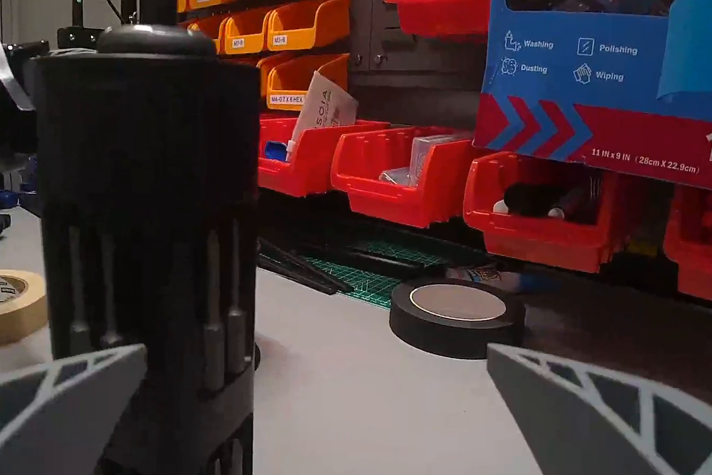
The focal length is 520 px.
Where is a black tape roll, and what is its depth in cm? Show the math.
Location: (451, 318)
Opposite edges: (389, 310), (523, 326)
Span in pixels = sqrt((523 - 389)^2 + (326 - 310)^2) = 135 px
Real span: about 10.4 cm
Depth = focal length * real span / span in pixels = 520 * 10.4 / 135 = 40.1 cm
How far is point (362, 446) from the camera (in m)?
0.282
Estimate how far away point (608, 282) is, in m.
0.552
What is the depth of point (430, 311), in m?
0.411
